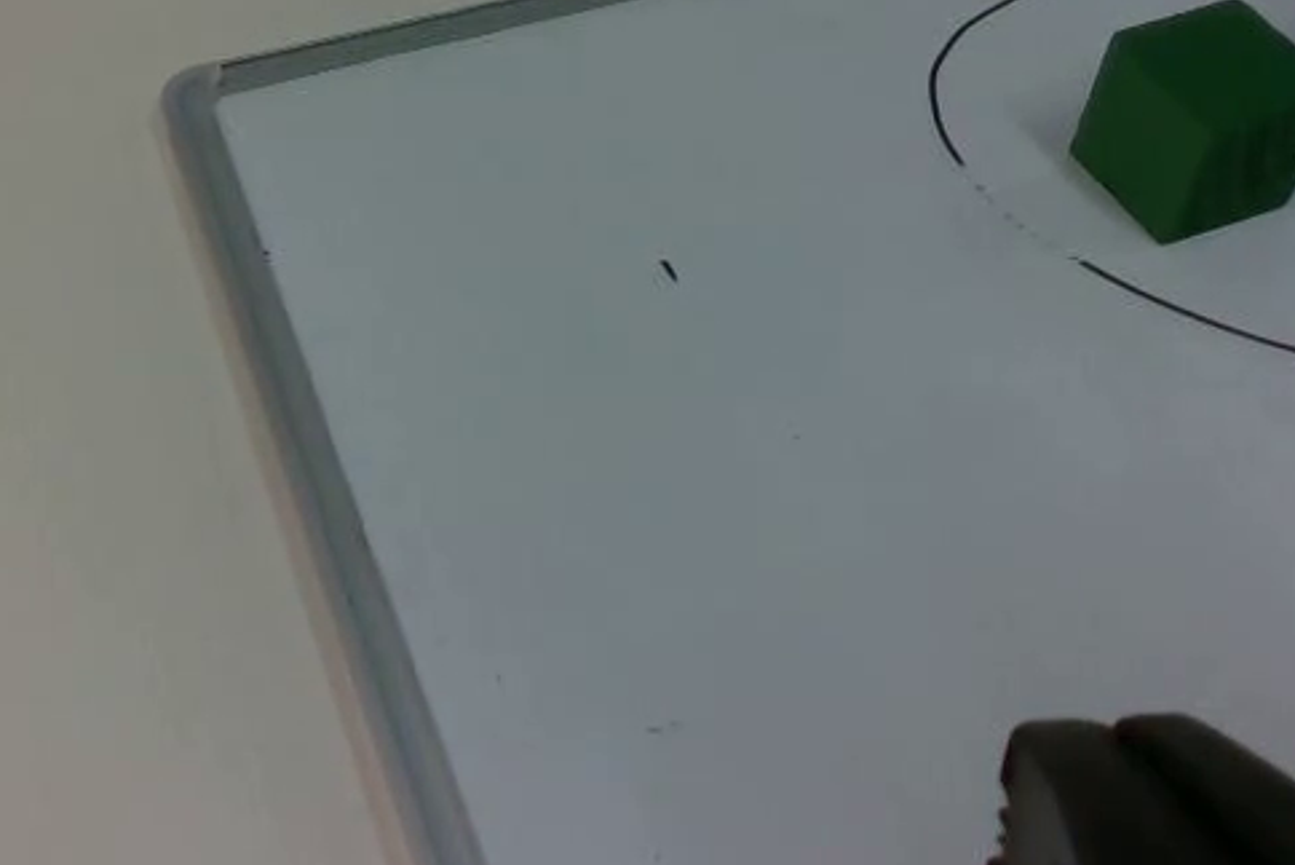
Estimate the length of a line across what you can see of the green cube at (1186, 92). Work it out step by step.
Actual span ≈ 6.6 cm
Edges: (1165, 20), (1226, 223)
Apparent span = √((1226 − 1165)² + (223 − 20)²) = 212 px
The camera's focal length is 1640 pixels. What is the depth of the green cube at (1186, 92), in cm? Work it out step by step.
Distance = focal length × actual span ÷ apparent span = 1640 × 6.6 ÷ 212 = 51.1 cm
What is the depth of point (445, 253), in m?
0.53
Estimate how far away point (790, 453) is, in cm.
47.0
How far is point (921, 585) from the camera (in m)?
0.44
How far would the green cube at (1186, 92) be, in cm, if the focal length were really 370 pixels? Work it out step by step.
Distance = focal length × actual span ÷ apparent span = 370 × 6.6 ÷ 212 = 11.5 cm
